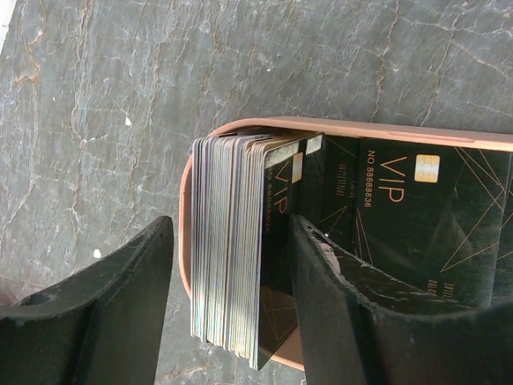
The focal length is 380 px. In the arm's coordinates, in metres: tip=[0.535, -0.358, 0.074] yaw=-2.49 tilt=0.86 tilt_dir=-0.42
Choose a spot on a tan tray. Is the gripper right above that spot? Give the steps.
Tan tray: at (479, 140)
Spot straight below the gripper: (229, 222)
Offset right in the image: about 0.083 m
Offset up in the image: about 0.033 m
Image right, in the arm's axes = (cos(yaw), sin(yaw)) = (cos(-2.49), sin(-2.49)) = (-0.795, -0.606)
Image up, in the arm's axes = (-sin(yaw), cos(yaw)) = (0.606, -0.795)
Move = offset right * image right + offset up * image up = 0.083 * (-0.795, -0.606) + 0.033 * (0.606, -0.795) = (-0.046, -0.077) m
Goal = tip + move = (0.535, -0.358) + (-0.046, -0.077) = (0.489, -0.435) m
Length of the move = sqrt((-0.046)^2 + (-0.077)^2) = 0.090 m
Lined up (within 0.02 m)? 0.090 >= 0.02, so no
